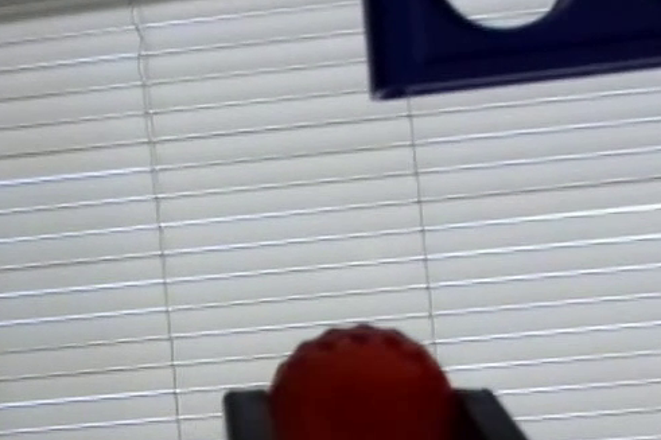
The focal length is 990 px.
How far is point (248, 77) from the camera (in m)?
0.752
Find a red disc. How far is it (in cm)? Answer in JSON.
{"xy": [362, 385], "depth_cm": 15.8}
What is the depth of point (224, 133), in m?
0.758
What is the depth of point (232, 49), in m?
0.751
